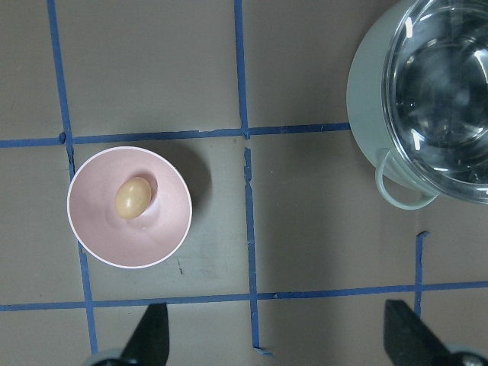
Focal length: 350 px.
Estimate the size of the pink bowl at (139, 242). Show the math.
True size ≈ 14.7 cm
Edges: (67, 207), (191, 207)
Size in pixels = 191 − 67 = 124 px
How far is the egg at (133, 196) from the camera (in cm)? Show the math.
True size ≈ 5.4 cm
Edges: (117, 213), (148, 182)
Size in pixels = √((148 − 117)² + (213 − 182)²) = 44 px
Distance = focal length × true size / size in pixels = 350 × 5.4 / 44 = 43.0 cm
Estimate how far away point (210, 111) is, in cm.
47.2
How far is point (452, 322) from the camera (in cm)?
52.1
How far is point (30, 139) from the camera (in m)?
0.47
